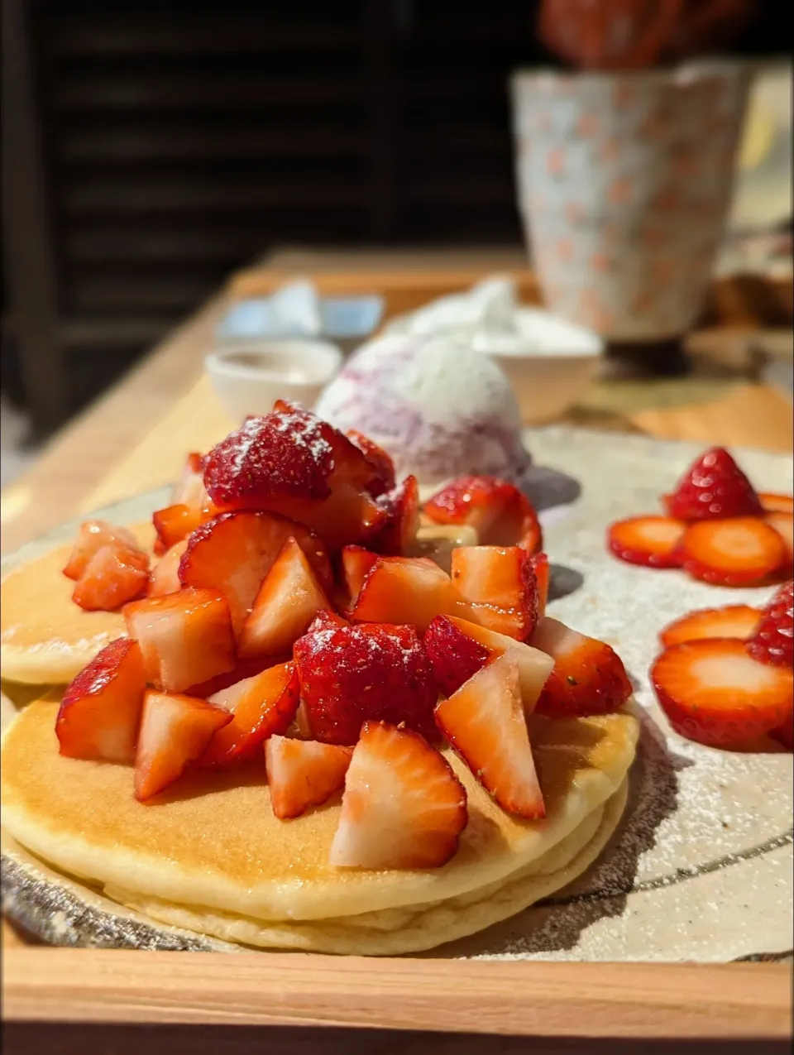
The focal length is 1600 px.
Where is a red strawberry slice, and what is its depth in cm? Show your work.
Location: (495, 736)
Endpoints: (474, 676), (522, 816)
Size in pixels = sqrt((522 - 474)^2 + (816 - 676)^2) = 148 px
Real size: about 2.7 cm
Depth = focal length * real size / size in pixels = 1600 * 2.7 / 148 = 29.2 cm
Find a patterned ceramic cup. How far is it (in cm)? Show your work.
Location: (628, 190)
Endpoints: (613, 340), (643, 72)
Size in pixels = sqrt((643 - 613)^2 + (340 - 72)^2) = 270 px
Real size: about 9.1 cm
Depth = focal length * real size / size in pixels = 1600 * 9.1 / 270 = 53.9 cm
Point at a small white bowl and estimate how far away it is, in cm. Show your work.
Location: (270, 373)
Endpoints: (211, 382), (341, 362)
Size in pixels = sqrt((341 - 211)^2 + (382 - 362)^2) = 132 px
Real size: about 3.9 cm
Depth = focal length * real size / size in pixels = 1600 * 3.9 / 132 = 47.3 cm
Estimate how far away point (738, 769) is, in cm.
31.8
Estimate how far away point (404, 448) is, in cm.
41.8
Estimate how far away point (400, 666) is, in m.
0.30
